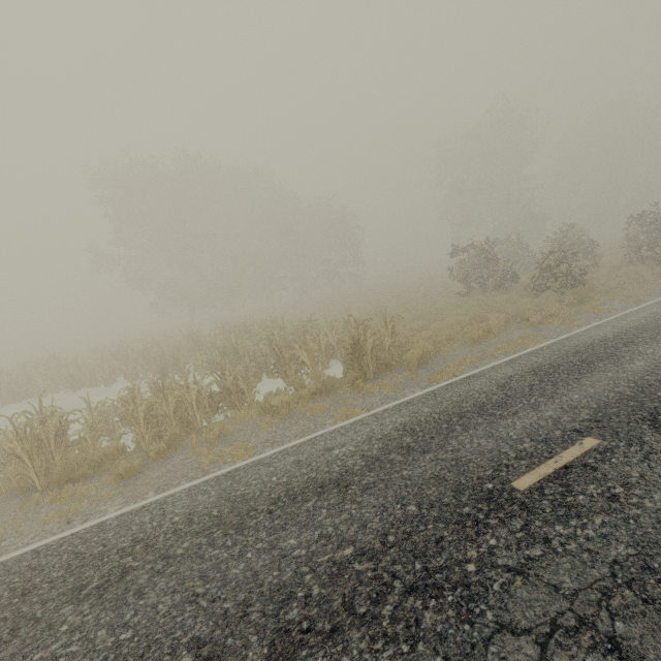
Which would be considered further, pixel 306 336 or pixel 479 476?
pixel 306 336

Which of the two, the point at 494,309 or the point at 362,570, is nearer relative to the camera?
the point at 362,570

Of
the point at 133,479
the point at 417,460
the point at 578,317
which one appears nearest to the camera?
the point at 417,460

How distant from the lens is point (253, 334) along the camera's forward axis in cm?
1923

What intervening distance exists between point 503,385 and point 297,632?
20.9ft

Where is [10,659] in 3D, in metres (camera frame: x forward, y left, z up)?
(3.44, 3.33, -3.42)

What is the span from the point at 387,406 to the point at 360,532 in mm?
3865

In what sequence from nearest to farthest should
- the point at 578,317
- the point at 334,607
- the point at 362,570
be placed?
the point at 334,607 → the point at 362,570 → the point at 578,317

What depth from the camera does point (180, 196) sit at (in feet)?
107

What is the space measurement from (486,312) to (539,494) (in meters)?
12.9

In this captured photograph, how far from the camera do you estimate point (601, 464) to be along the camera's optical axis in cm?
454

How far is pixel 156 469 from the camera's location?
7328 mm

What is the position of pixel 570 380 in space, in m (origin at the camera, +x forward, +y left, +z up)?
(7.13, -5.18, -1.08)

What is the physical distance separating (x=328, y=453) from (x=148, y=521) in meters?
3.13

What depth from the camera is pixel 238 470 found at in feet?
20.8

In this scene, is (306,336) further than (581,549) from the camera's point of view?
Yes

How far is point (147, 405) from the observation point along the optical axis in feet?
31.9

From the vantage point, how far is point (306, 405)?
9055 millimetres

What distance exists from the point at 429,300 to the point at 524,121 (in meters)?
31.0

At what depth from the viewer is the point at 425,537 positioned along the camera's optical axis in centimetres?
391
